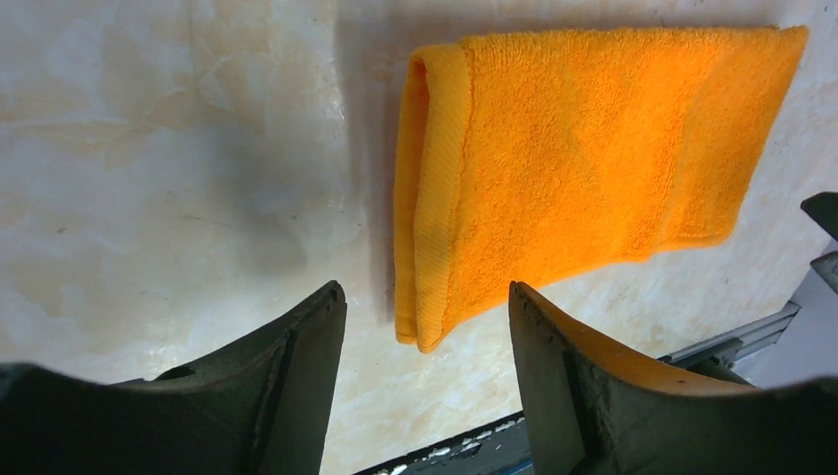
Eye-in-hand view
By how much, and which way, is the orange towel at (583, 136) off to the side of the gripper? (Unit: millimeters) Use signs: + is right.

63

Please estimate how far the orange towel lies ahead of the gripper tips along its pointing axis. (Unit: millimeters)

61

